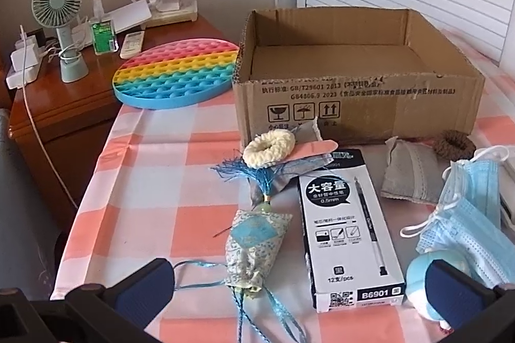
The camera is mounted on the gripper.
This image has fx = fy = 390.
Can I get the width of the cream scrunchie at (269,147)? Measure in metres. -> My estimate is 0.048 metres.
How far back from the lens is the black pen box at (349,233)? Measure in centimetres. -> 28.6 centimetres.
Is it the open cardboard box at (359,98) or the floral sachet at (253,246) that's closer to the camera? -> The floral sachet sits closer.
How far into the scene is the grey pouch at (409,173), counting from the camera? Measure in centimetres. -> Close to 33.8 centimetres.
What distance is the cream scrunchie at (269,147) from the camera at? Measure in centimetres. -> Roughly 32.2 centimetres from the viewpoint.
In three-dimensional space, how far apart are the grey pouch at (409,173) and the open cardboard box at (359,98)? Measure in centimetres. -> Best guess: 8.7 centimetres.
